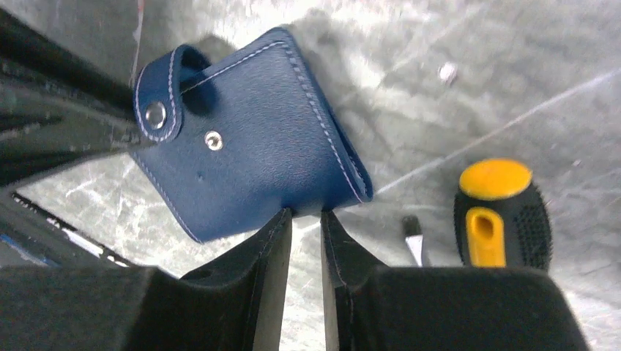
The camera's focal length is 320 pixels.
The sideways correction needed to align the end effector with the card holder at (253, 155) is 2 cm left.
